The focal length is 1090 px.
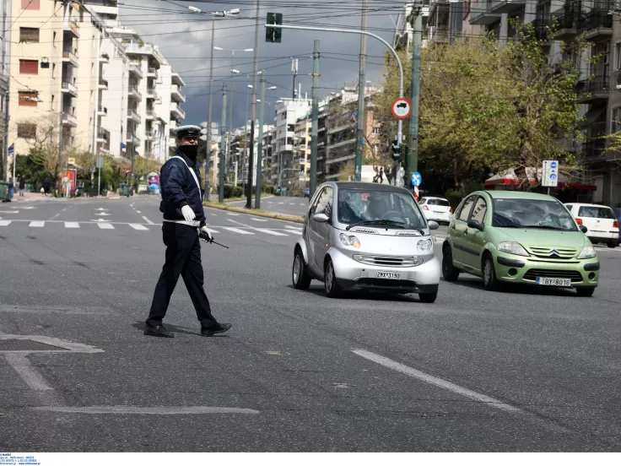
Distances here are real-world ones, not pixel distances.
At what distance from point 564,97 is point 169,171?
1795 inches

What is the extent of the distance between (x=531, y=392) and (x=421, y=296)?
7.13 metres

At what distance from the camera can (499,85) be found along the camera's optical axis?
2131 inches

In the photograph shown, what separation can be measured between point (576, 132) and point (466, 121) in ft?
20.6

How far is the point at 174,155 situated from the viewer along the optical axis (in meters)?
9.96

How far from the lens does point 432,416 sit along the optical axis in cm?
647

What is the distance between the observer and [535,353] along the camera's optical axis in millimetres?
9805

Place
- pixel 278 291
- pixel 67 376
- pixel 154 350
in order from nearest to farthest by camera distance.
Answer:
1. pixel 67 376
2. pixel 154 350
3. pixel 278 291

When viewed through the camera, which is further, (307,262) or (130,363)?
(307,262)

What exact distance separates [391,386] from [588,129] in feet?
174

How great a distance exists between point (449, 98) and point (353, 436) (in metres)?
60.6

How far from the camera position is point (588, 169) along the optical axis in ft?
191

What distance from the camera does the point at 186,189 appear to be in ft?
32.3

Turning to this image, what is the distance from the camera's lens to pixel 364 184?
51.8ft

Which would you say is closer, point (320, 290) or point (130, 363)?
point (130, 363)

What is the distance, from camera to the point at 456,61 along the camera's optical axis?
210ft

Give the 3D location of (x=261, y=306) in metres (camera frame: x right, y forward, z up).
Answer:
(-0.59, 13.02, -0.87)

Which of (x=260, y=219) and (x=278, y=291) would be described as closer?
(x=278, y=291)

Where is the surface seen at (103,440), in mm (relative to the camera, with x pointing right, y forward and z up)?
(-1043, 5469, -1043)

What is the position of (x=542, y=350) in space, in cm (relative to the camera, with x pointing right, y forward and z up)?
(213, 1001, -108)

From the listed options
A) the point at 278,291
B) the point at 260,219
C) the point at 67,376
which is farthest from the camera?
the point at 260,219

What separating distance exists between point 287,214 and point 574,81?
16.4 metres

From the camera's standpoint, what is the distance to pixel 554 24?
57.2 metres
